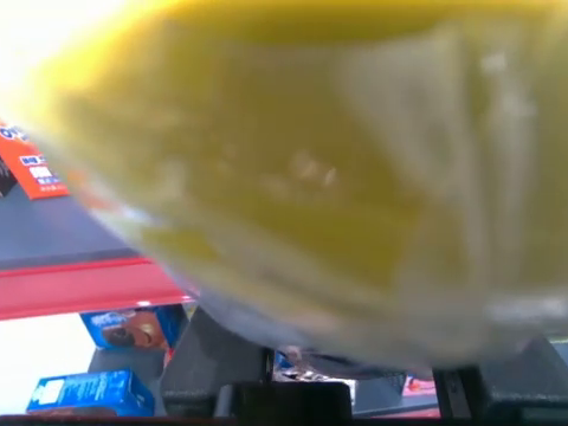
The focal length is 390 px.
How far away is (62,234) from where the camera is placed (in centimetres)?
33.0

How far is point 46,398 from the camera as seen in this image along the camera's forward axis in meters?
0.524

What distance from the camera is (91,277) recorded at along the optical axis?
323 millimetres

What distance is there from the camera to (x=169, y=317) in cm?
58.8

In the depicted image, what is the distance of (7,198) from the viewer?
0.358 meters

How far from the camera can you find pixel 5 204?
0.355m

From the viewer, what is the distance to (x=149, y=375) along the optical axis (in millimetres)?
601

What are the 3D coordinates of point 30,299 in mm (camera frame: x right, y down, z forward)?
(-204, 70, 325)

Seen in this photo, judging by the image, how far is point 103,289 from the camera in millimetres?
327

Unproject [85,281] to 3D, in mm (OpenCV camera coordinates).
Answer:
(-160, 55, 324)

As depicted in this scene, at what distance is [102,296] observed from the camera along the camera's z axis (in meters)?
0.329

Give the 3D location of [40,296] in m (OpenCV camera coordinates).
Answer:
(-0.196, 0.068, 0.325)
